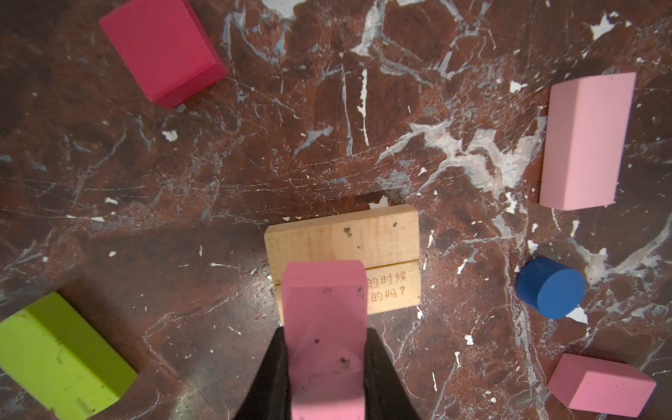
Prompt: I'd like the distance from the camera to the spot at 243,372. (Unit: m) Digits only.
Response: 0.142

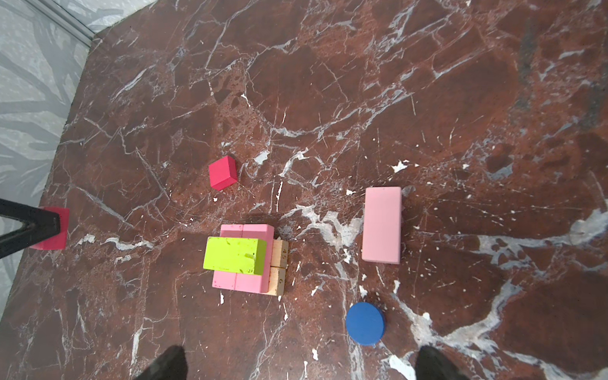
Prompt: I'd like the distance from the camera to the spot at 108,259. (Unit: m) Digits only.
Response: 0.385

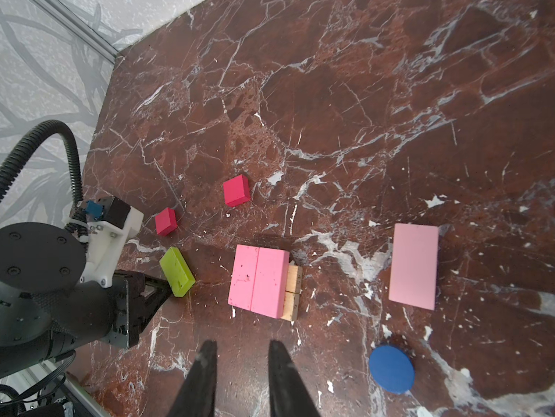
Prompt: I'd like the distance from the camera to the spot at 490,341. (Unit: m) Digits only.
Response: 0.201

